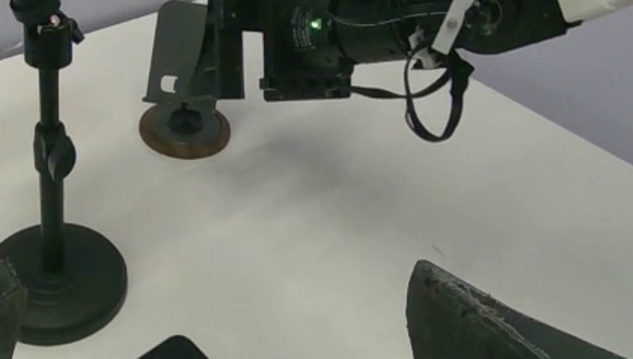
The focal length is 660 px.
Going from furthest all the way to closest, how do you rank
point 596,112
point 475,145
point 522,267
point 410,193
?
point 596,112 > point 475,145 > point 410,193 > point 522,267

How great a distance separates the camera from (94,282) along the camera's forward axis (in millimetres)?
477

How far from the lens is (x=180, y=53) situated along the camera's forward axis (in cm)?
59.5

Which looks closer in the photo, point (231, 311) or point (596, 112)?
point (231, 311)

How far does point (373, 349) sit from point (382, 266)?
0.290 feet

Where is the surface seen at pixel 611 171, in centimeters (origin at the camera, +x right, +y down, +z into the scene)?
(31.9, -0.8, 76.3)

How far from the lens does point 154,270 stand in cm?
51.9

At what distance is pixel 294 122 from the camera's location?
714mm

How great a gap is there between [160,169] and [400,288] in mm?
246

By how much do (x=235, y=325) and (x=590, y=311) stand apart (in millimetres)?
309

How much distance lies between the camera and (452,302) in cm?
12.0

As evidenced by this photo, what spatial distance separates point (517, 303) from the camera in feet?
1.894

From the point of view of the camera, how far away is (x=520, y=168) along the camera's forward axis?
0.731 metres

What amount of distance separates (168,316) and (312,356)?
0.373 ft

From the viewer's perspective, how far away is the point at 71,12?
0.760 metres

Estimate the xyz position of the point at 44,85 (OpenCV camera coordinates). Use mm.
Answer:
(-163, -57, 375)

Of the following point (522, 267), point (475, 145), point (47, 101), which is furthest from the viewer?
point (475, 145)

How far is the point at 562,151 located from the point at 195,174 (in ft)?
1.383

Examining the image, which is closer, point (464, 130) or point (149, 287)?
point (149, 287)

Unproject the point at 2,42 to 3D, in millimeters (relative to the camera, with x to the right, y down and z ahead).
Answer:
(-358, -156, 708)

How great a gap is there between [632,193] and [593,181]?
4.0 cm

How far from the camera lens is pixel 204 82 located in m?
0.534

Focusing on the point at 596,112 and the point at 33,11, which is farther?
the point at 596,112
